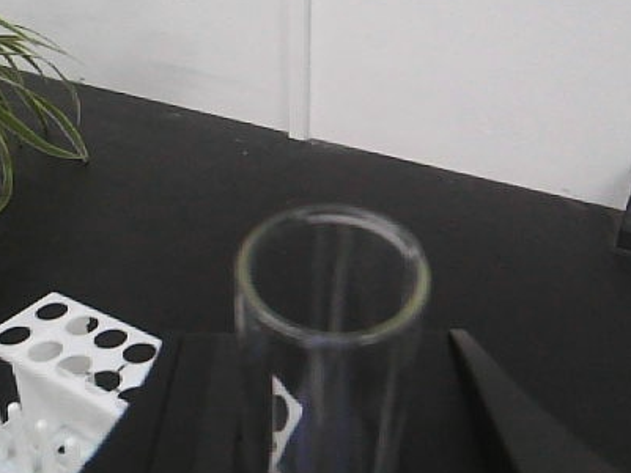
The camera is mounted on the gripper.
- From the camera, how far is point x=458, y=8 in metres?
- 0.879 meters
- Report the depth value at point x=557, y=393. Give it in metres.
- 0.650 meters
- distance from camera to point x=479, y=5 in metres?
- 0.866 meters
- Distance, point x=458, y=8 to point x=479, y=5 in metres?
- 0.025 meters
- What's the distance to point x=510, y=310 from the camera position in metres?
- 0.742 meters
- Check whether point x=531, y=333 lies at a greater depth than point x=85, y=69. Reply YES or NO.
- NO
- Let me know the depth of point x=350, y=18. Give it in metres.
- 0.949 meters
